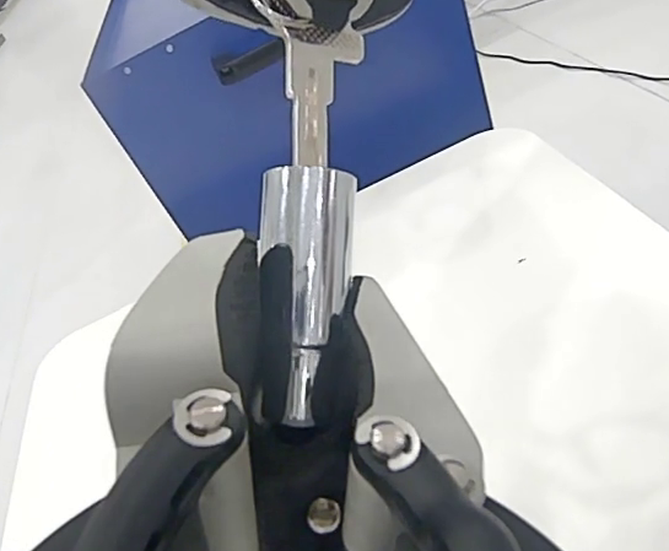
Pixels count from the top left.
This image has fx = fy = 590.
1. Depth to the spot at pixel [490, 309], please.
The depth of the spot at pixel [490, 309] is 46.7 centimetres.
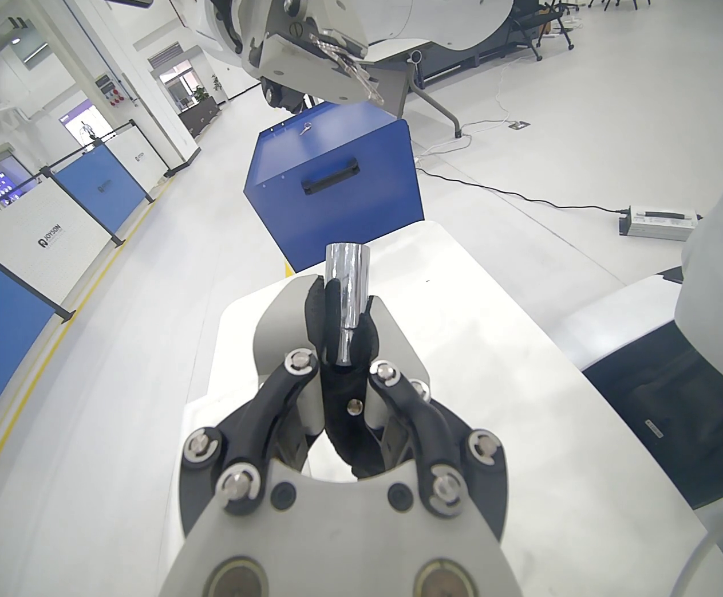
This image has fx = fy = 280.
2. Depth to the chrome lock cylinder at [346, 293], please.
The depth of the chrome lock cylinder at [346, 293] is 10.7 centimetres.
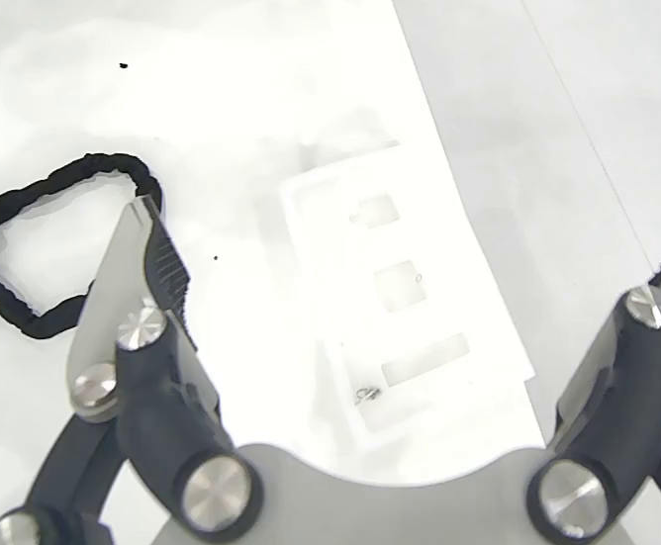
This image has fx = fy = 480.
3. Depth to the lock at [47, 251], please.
The depth of the lock at [47, 251] is 57.3 centimetres.
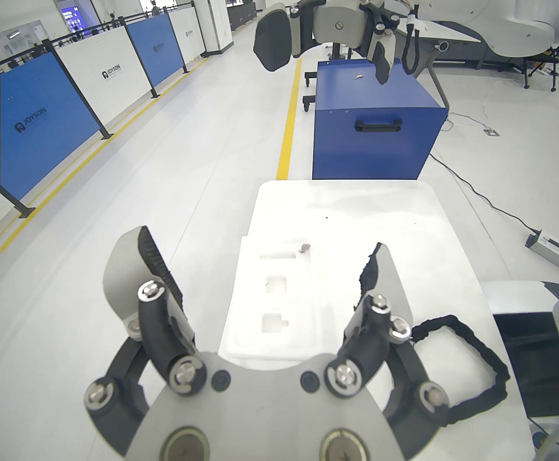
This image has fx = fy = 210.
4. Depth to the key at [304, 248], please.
The depth of the key at [304, 248] is 54.9 centimetres.
